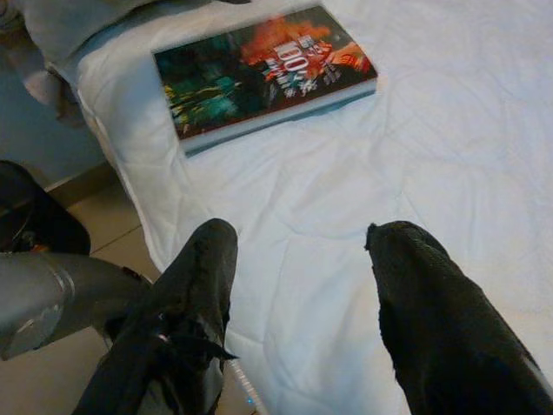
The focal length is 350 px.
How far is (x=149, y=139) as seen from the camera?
363 millimetres

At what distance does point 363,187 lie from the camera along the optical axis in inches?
11.98

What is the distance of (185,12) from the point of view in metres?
0.419

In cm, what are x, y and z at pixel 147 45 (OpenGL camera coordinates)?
(-14.9, 18.6, -40.1)

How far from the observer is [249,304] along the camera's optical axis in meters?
0.283

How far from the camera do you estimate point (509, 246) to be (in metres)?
0.274

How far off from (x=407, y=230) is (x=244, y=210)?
0.226 metres

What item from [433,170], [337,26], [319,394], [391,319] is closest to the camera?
[391,319]

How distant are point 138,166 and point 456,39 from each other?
1.215 ft

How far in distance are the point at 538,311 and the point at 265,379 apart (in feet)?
0.676

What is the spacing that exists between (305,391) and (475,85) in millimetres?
327

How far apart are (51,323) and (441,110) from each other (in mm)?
436

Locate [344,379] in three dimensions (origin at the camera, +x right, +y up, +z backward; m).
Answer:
(0.048, -0.122, -0.249)

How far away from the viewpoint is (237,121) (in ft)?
1.076

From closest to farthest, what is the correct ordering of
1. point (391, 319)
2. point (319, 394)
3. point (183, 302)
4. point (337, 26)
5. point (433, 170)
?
point (183, 302) < point (391, 319) < point (319, 394) < point (433, 170) < point (337, 26)

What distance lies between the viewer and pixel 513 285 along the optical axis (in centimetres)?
26.0

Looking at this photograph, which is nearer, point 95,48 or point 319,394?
point 319,394

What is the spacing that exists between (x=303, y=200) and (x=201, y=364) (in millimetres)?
241

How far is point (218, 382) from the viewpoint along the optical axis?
0.074 meters

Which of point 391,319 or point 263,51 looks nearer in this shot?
point 391,319

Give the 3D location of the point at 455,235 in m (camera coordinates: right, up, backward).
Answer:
(0.142, -0.022, -0.280)

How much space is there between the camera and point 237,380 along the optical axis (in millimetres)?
299

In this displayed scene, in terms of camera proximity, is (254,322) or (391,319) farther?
(254,322)
